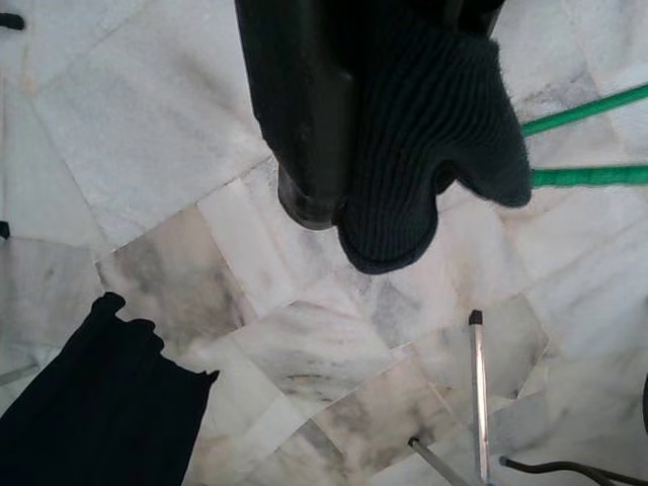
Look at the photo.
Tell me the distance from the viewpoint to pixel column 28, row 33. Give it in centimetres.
It's 67.5 centimetres away.

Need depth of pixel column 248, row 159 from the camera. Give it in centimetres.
Around 76.7 centimetres.

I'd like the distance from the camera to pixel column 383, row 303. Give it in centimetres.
It's roughly 89.9 centimetres from the lens.

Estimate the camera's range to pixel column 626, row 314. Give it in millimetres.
I'd estimate 906 millimetres.

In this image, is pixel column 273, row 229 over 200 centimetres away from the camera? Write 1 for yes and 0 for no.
0

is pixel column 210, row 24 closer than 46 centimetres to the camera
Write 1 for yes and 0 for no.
0

